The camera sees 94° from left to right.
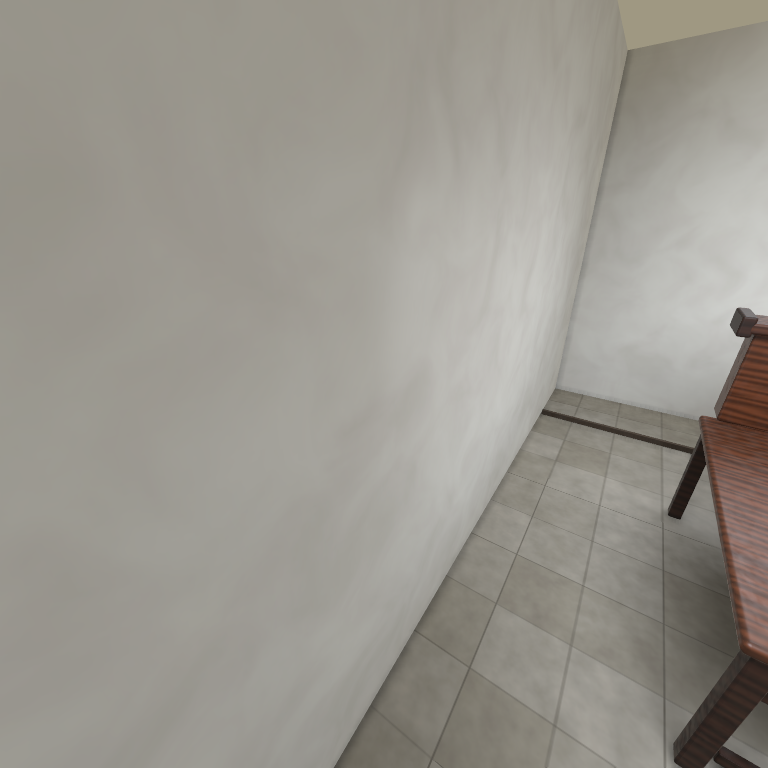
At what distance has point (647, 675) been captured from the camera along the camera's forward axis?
1585mm

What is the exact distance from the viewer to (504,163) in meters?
1.316

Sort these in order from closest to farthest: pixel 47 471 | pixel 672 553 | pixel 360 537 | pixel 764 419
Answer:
pixel 47 471 < pixel 360 537 < pixel 764 419 < pixel 672 553

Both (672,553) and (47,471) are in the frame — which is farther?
(672,553)

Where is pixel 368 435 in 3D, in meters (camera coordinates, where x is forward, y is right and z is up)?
(0.979, -0.042, -0.141)

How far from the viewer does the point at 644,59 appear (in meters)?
2.818

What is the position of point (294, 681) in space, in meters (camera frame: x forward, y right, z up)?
(0.964, -0.241, -0.800)

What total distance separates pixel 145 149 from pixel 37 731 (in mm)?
751

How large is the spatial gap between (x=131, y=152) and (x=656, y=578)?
9.058ft

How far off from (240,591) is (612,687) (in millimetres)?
1765

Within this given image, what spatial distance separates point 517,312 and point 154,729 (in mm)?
2016

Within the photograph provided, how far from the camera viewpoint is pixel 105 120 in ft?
1.255

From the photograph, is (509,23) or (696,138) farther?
(696,138)

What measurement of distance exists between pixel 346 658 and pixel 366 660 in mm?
203

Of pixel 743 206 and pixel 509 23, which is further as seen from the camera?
pixel 743 206

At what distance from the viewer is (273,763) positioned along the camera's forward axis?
3.198 feet

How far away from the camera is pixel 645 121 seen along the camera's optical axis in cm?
294.0

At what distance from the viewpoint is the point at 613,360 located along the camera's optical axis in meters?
3.703

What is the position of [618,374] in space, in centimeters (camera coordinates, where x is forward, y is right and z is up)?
(372.4, 243.7, 9.9)

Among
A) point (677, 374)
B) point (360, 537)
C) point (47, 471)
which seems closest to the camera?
point (47, 471)

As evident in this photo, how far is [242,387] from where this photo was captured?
0.605m

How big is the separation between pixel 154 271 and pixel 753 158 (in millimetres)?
4091

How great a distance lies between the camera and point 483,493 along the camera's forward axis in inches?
91.94
